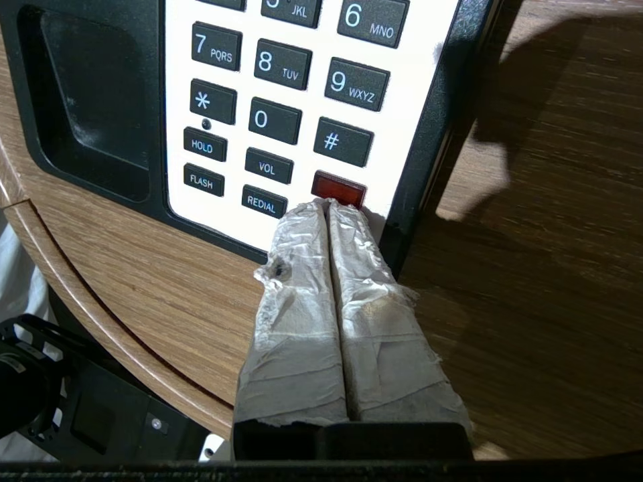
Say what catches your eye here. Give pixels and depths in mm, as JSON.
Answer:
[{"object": "keys", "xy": [274, 122], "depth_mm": 118}, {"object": "red key", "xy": [338, 188], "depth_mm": 121}]

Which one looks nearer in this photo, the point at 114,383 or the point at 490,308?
the point at 490,308

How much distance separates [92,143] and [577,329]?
7.42 inches

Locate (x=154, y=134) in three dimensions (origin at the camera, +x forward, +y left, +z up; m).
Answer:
(0.135, 0.054, 0.035)

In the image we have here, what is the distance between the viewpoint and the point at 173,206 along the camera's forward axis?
147 mm

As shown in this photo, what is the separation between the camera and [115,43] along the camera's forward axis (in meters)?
0.132

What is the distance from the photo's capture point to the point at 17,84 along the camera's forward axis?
0.488 feet

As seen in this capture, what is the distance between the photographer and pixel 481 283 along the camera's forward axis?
0.152 metres

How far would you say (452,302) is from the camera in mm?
158

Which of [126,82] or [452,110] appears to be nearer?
[452,110]

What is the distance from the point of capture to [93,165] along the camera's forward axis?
161 mm

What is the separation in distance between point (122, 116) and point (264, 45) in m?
0.069

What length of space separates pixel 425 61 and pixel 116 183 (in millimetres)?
119

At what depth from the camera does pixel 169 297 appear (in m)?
0.204

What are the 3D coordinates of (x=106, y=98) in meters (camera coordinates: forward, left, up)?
(0.147, 0.077, 0.051)

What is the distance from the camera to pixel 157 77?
0.410 ft

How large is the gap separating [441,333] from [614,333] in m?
0.053

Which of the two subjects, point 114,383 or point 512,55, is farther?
point 114,383
